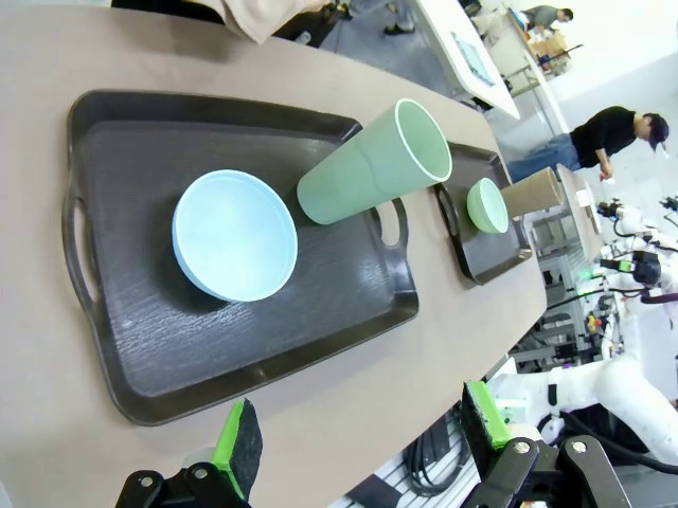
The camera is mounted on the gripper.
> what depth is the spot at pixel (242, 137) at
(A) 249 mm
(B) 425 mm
(B) 425 mm
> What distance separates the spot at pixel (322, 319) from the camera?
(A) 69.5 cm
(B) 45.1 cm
(B) 45.1 cm
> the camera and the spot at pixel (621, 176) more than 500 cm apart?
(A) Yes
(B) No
(B) No
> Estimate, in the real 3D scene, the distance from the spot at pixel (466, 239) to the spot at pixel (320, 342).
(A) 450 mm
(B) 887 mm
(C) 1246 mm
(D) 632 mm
(A) 450 mm
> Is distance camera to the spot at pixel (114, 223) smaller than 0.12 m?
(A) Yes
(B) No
(B) No
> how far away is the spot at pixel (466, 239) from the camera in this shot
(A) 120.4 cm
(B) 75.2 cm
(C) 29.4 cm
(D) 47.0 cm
(B) 75.2 cm
